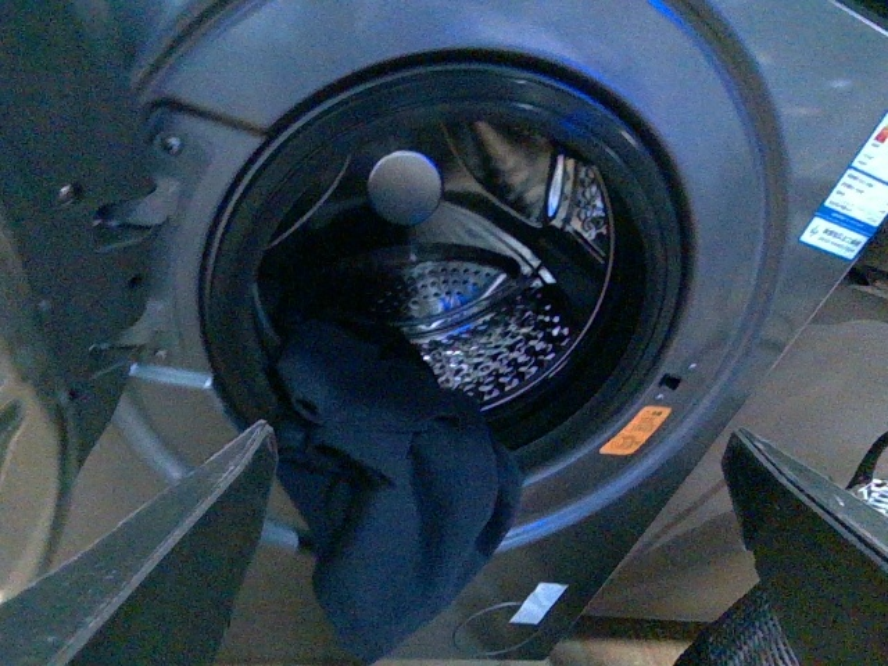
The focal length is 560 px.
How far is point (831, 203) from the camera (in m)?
0.389
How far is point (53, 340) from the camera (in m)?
0.258
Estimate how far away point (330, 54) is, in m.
0.295
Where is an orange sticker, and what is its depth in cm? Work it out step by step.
Position in the image: (648, 419)
Edges: (614, 454), (663, 407)
Apparent size = √((663 - 614)² + (454 - 407)²) = 68 px
Real size ≈ 6.4 cm
Distance = focal length · real size / apparent size = 560 · 6.4 / 68 = 52.7 cm
